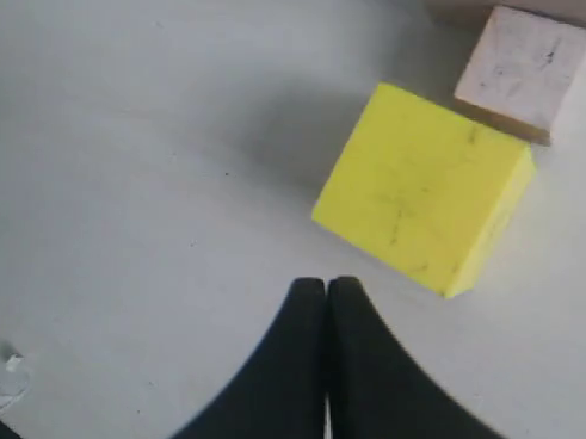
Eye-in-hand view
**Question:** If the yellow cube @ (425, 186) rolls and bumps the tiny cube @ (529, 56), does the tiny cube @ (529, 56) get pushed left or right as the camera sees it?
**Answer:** right

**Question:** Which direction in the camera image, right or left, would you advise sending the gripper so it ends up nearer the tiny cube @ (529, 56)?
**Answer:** right

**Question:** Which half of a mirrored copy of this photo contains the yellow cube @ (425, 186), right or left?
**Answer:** left

